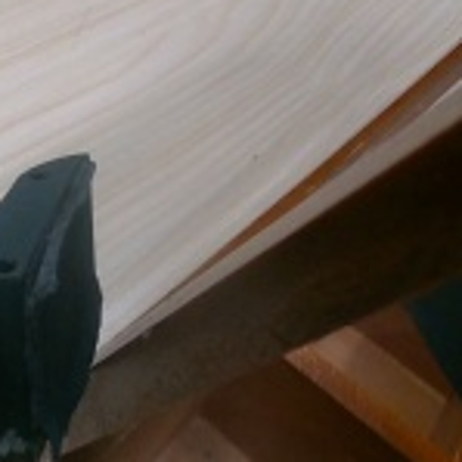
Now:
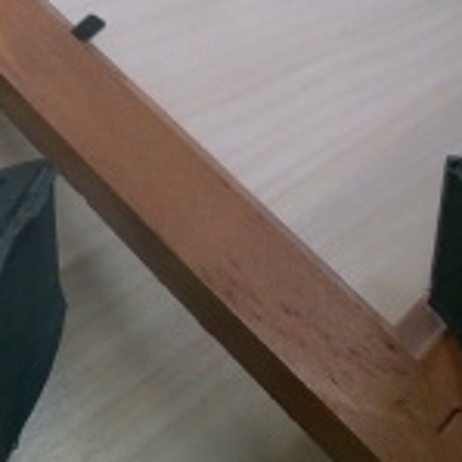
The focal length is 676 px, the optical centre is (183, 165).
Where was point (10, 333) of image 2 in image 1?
on the gripper
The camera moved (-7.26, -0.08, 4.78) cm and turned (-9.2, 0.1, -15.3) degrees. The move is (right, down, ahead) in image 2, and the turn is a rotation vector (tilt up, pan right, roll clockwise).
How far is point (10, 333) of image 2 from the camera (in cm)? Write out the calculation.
Match in image 1: it moves with the camera, so can't triangulate
Depth ≈ 7.7 cm
